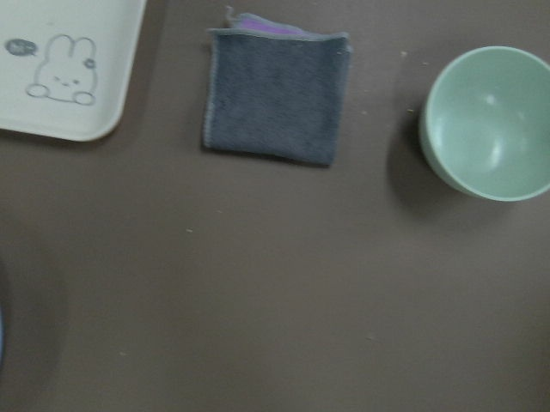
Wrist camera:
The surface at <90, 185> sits 13.9 inches from the camera.
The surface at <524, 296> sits 14.8 inches from the camera.
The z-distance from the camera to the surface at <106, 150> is 14.0 inches.
